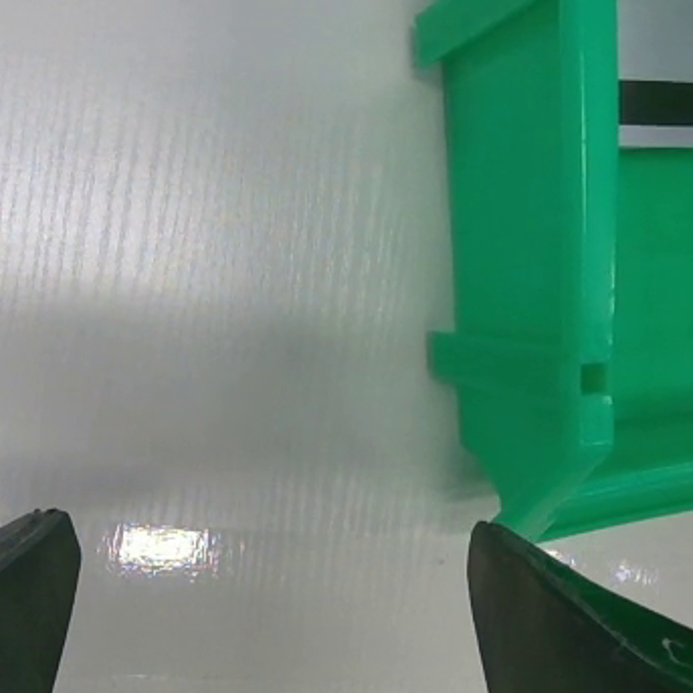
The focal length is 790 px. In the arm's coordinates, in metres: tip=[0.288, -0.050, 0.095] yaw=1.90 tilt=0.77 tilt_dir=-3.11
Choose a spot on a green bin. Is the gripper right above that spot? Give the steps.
Green bin: pixel (588, 356)
Going straight down, the gripper lands at: (202, 453)
Error right in the picture ≈ 0.070 m
Error up in the picture ≈ 0.032 m
Picture right, in the arm's axes = (cos(yaw), sin(yaw)) = (cos(1.90), sin(1.90)) = (-0.323, 0.946)
Picture up, in the arm's axes = (-sin(yaw), cos(yaw)) = (-0.946, -0.323)
Move = error right × picture right + error up × picture up = 0.070 × (-0.323, 0.946) + 0.032 × (-0.946, -0.323) = (-0.053, 0.056) m
New position = tip + move = (0.288, -0.050) + (-0.053, 0.056) = (0.235, 0.006) m
Length of the move = √((-0.053)² + 0.056²) = 0.077 m
Lined up (within 0.02 m)? 0.077 ≥ 0.02, so no
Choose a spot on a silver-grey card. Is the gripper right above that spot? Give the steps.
Silver-grey card: pixel (681, 53)
Going straight down, the gripper lands at: (202, 453)
Error right in the picture ≈ 0.139 m
Error up in the picture ≈ 0.117 m
Picture right, in the arm's axes = (cos(yaw), sin(yaw)) = (cos(1.90), sin(1.90)) = (-0.323, 0.946)
Picture up, in the arm's axes = (-sin(yaw), cos(yaw)) = (-0.946, -0.323)
Move = error right × picture right + error up × picture up = 0.139 × (-0.323, 0.946) + 0.117 × (-0.946, -0.323) = (-0.156, 0.094) m
New position = tip + move = (0.288, -0.050) + (-0.156, 0.094) = (0.132, 0.044) m
Length of the move = √((-0.156)² + 0.094²) = 0.182 m
Lined up (within 0.02 m)? 0.182 ≥ 0.02, so no
